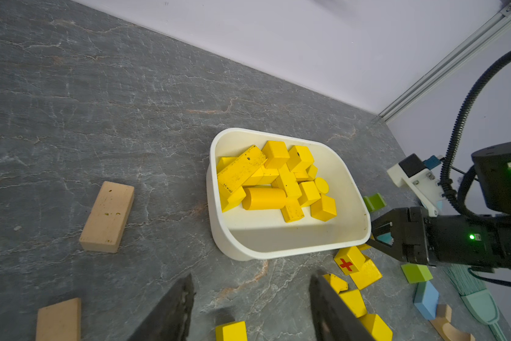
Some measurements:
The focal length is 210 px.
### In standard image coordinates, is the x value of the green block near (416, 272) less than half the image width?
no

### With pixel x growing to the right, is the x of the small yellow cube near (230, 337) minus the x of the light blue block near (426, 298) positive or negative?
negative

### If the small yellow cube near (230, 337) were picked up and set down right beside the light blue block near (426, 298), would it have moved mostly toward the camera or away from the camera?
away from the camera

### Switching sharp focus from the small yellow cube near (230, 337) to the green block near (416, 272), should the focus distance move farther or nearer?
farther

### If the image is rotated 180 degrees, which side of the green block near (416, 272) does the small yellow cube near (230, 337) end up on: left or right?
right

